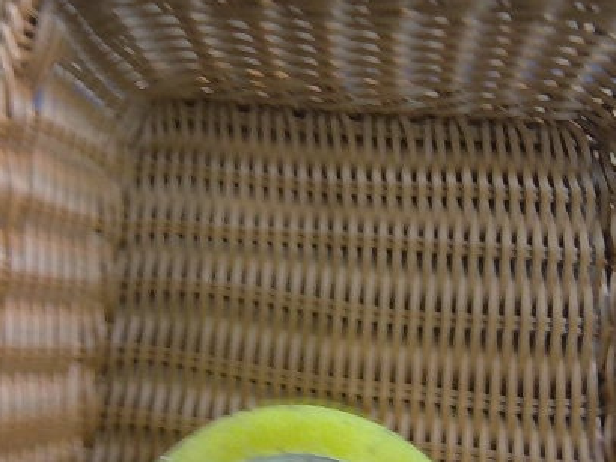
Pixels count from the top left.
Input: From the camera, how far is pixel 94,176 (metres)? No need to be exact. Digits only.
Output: 0.25
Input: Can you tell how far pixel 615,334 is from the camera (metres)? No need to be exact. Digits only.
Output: 0.24
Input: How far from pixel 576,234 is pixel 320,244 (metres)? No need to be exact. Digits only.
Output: 0.09
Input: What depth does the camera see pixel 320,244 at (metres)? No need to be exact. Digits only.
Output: 0.25
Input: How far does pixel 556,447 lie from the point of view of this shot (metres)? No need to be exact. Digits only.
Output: 0.24
